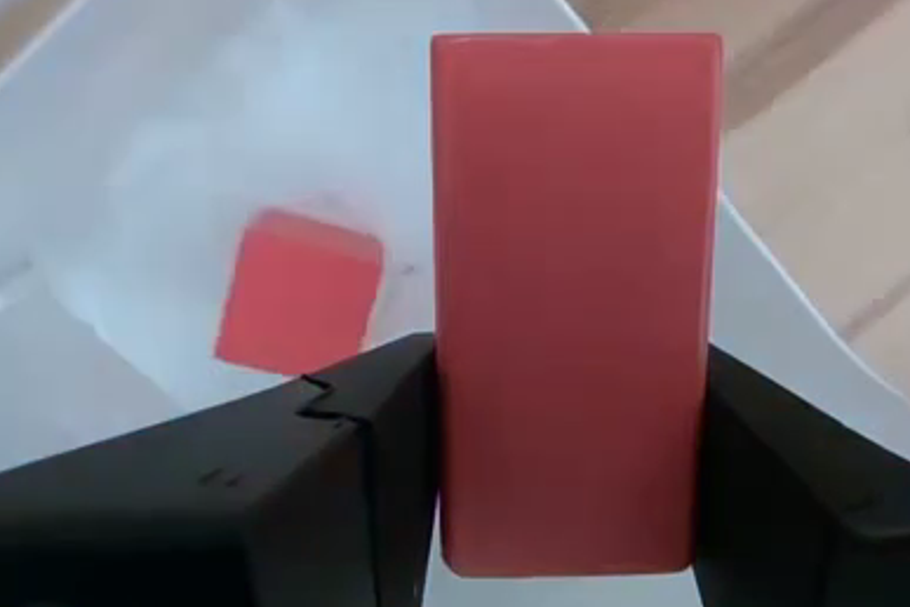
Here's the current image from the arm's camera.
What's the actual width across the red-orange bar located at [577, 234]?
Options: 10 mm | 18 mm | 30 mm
30 mm

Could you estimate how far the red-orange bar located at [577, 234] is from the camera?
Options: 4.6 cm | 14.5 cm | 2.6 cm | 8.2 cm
8.2 cm

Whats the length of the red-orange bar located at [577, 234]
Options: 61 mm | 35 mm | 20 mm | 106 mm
61 mm

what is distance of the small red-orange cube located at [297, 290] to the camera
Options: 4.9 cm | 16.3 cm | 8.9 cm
16.3 cm

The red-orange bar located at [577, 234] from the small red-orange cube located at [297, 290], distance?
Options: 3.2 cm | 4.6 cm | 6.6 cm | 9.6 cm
9.6 cm

